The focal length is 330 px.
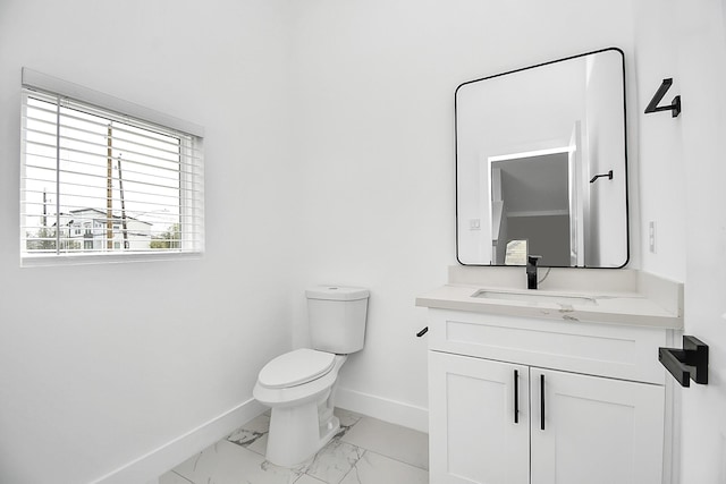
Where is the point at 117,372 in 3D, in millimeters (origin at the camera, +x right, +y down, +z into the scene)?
(-1045, 555, 1424)

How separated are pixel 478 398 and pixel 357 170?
1440 millimetres

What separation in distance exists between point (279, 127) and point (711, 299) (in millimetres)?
2279

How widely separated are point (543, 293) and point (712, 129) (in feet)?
3.81

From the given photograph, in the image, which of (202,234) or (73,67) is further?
(202,234)

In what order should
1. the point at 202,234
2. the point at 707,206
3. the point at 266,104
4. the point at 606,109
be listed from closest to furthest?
the point at 707,206 → the point at 606,109 → the point at 202,234 → the point at 266,104

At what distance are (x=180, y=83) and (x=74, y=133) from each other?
0.56 metres

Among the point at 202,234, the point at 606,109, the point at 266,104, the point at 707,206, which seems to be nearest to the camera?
the point at 707,206

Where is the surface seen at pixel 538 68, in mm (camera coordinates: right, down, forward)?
(851, -842, 1624)

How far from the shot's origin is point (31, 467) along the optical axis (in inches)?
46.9

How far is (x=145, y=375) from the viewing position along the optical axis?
1.52 meters

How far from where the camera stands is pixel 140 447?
59.0 inches

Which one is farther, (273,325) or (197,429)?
(273,325)

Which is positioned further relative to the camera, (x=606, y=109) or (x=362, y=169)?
(x=362, y=169)

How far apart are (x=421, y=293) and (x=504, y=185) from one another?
0.73 m

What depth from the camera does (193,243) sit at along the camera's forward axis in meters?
1.82

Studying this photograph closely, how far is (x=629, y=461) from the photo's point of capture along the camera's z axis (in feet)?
3.42

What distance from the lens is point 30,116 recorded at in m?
1.22

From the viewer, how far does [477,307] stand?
125cm

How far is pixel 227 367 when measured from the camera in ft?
6.25

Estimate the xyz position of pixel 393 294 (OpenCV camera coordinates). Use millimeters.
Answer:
(182, 315, 2021)

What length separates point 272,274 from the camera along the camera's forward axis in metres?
2.23

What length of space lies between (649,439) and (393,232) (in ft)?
4.52
